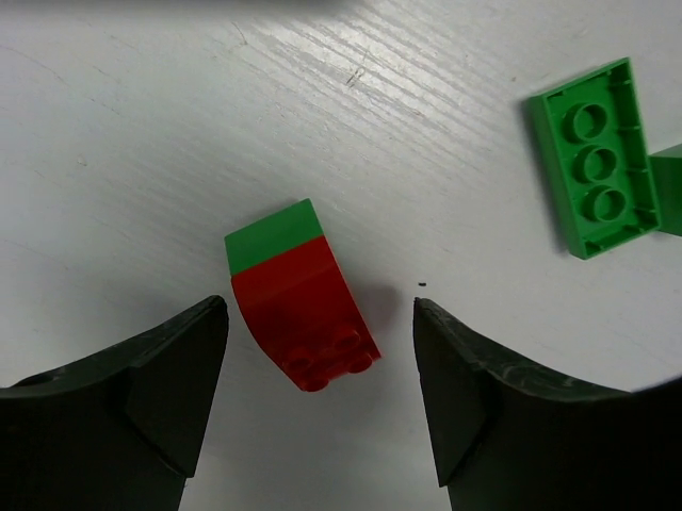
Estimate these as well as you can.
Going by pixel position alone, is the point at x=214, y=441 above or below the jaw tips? In the photo, the point at x=214, y=441 is below the jaw tips.
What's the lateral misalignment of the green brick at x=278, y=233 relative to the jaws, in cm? Looks like 1.3 cm to the left.
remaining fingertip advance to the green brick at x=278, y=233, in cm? Approximately 1.2 cm.
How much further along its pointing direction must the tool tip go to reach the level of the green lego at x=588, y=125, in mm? 51 mm or so.
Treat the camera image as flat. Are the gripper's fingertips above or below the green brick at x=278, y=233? The gripper's fingertips appear below the green brick at x=278, y=233 in the camera image.
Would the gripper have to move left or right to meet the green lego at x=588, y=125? The green lego at x=588, y=125? right.
